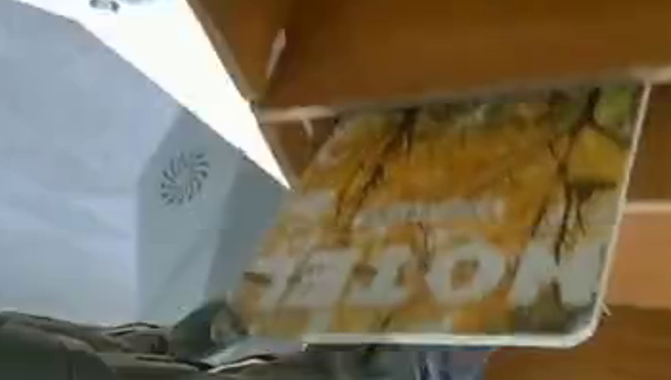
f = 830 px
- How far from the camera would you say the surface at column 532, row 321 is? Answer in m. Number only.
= 0.090
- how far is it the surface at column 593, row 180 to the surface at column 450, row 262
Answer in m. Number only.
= 0.021
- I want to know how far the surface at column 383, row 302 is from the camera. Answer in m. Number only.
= 0.103
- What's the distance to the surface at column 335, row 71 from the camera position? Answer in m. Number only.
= 0.152
